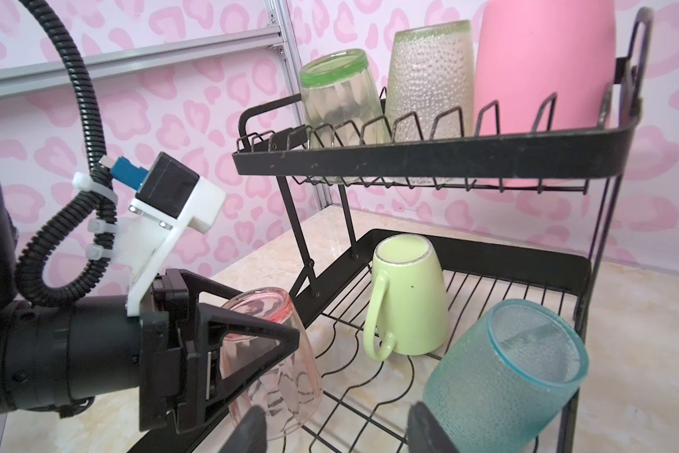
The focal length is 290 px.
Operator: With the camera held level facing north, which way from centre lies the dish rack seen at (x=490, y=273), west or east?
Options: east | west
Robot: east
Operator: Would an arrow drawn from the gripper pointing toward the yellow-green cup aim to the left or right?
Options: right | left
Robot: right
